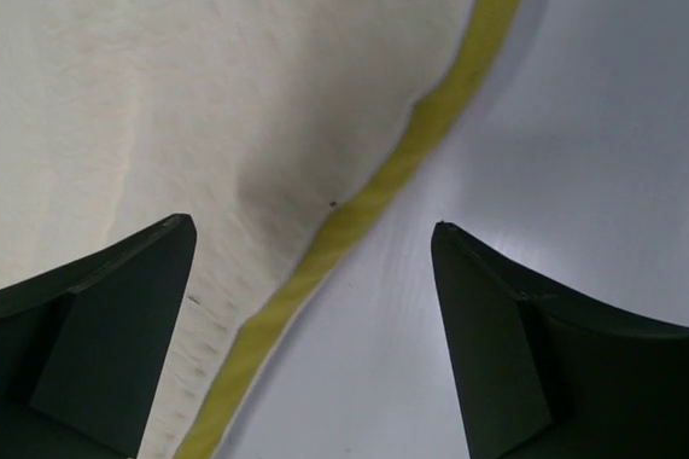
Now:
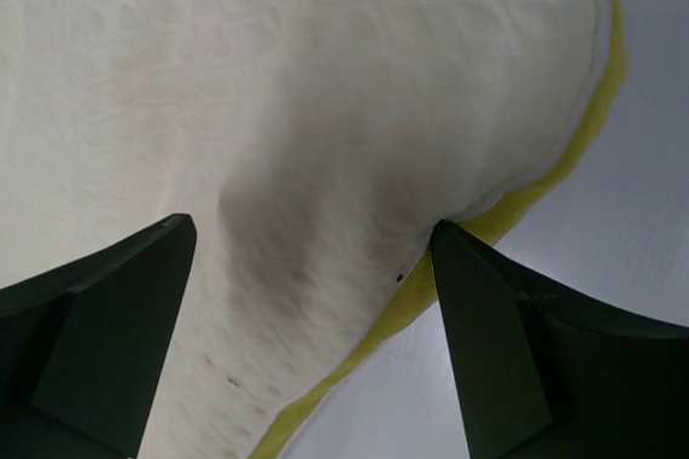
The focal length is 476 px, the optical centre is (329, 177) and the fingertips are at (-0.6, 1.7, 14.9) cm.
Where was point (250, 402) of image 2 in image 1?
[212, 320]
